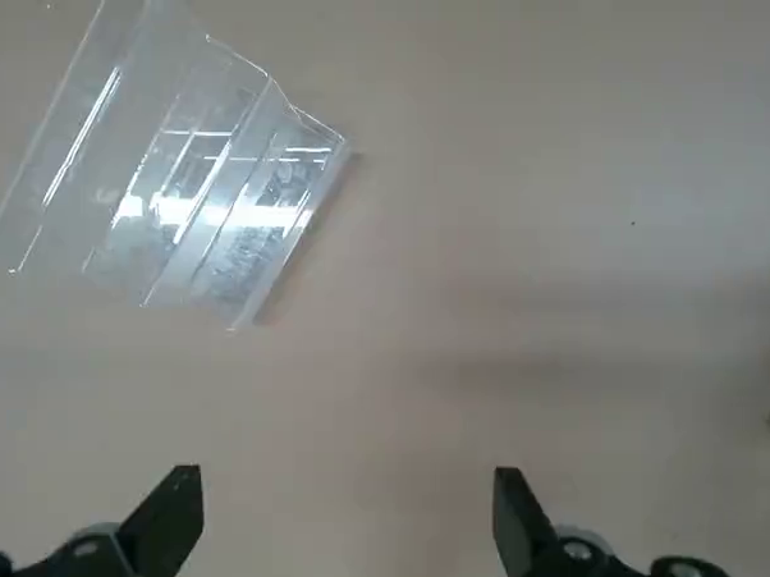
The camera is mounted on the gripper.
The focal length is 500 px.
Query: my fingertips and the holder at (172, 224): how far apart? No need to be exact.
Result: about 38 centimeters
